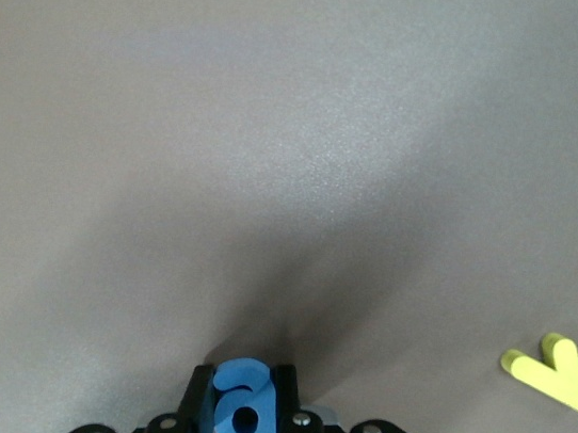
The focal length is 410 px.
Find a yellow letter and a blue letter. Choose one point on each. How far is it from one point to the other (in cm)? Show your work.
Yellow letter: pixel (557, 371), depth ≈ 14.2 cm
Blue letter: pixel (243, 407), depth ≈ 14.6 cm
Difference across the image ≈ 11.0 cm
Depth difference = 14.6 − 14.2 = 0.4 cm
Distance = √(difference across the image² + depth difference²) = √(11.0² + 0.4²) = 11.0 cm
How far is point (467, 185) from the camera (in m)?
0.147
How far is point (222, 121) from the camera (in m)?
0.151
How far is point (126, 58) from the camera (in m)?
0.152
